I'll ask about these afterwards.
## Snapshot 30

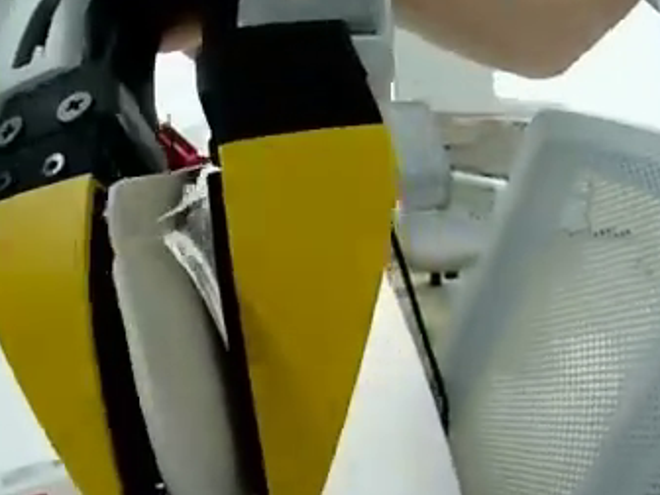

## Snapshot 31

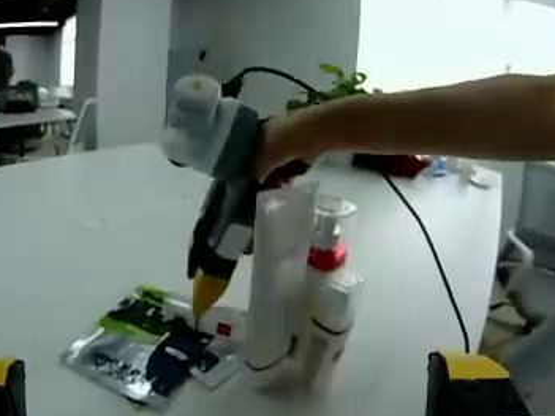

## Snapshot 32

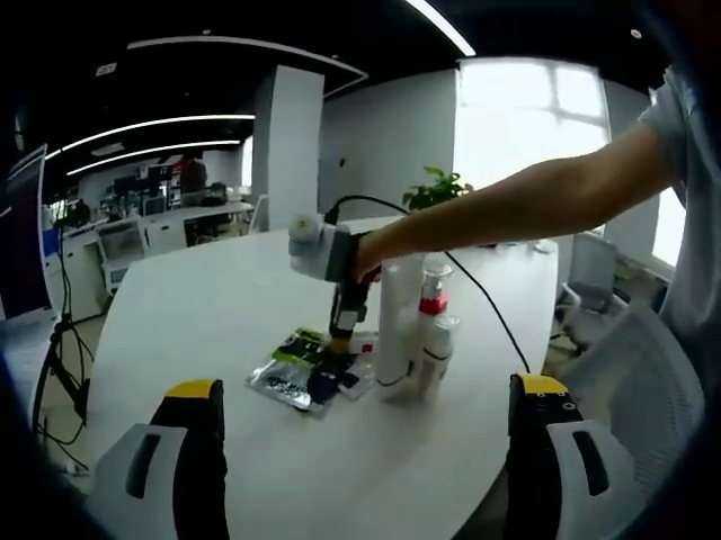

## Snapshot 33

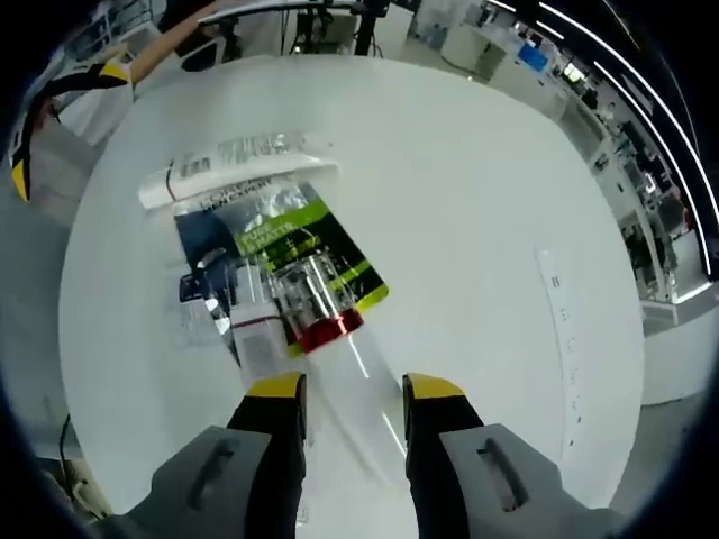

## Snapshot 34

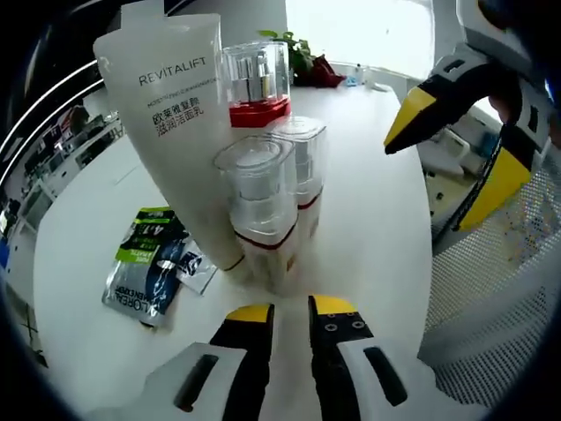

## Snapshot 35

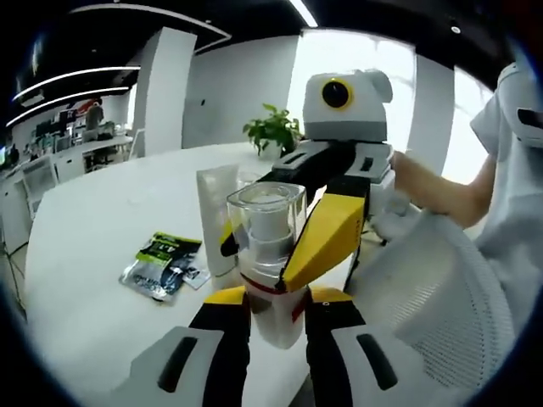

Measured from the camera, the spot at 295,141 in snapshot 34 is 3 in away.
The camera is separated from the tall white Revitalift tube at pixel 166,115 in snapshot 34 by 2 in.
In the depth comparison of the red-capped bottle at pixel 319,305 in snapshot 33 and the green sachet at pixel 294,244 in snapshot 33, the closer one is the red-capped bottle.
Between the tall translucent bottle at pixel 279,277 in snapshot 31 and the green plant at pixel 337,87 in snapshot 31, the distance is 40 in.
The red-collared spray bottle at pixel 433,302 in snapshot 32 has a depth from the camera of 10 in.
